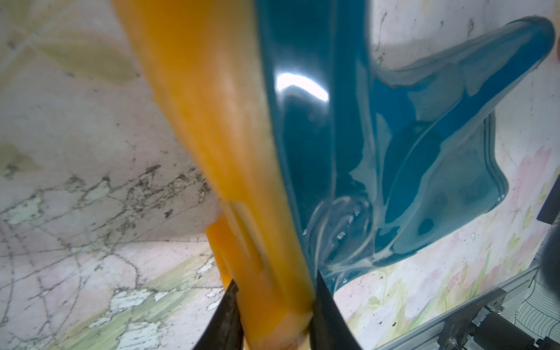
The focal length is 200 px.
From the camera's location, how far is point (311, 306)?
0.236 feet

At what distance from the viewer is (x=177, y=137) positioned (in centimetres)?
9.1

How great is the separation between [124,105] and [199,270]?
0.296 ft

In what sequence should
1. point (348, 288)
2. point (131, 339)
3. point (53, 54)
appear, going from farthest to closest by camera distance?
point (348, 288) → point (131, 339) → point (53, 54)

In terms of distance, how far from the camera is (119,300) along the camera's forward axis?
0.341ft

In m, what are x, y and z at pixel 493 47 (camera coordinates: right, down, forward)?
(0.170, -0.090, 0.153)

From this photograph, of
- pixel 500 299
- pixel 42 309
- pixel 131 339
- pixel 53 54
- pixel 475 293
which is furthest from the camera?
pixel 500 299

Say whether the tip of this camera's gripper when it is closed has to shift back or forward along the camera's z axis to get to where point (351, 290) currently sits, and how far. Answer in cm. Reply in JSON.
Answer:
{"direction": "forward", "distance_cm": 9.3}

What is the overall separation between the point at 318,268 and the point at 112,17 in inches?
6.58

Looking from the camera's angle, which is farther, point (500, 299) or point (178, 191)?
point (500, 299)

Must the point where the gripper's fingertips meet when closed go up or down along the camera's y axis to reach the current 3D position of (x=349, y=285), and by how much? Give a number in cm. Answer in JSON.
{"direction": "down", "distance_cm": 5.1}

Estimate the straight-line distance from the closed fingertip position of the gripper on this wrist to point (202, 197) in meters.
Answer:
0.06

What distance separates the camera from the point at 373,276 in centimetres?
19.7

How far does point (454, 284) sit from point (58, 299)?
429mm

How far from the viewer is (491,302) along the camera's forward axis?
0.36 m

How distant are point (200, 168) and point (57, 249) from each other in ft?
0.23

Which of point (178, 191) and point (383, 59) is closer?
point (178, 191)

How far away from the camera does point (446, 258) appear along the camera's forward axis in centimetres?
25.2

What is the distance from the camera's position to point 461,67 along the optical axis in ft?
0.48

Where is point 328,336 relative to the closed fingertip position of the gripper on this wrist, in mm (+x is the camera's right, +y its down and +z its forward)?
(16, -2, -34)

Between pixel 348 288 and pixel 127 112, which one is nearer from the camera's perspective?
pixel 127 112

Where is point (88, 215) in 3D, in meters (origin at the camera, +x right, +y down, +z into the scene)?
(-0.083, 0.019, 0.087)

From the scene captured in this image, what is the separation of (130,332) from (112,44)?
139 mm

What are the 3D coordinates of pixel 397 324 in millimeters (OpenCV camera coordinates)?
(156, 185, 252)

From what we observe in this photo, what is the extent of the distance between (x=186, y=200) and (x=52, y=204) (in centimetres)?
5.1

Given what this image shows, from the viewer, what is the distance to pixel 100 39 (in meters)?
0.07

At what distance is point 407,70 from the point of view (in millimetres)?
132
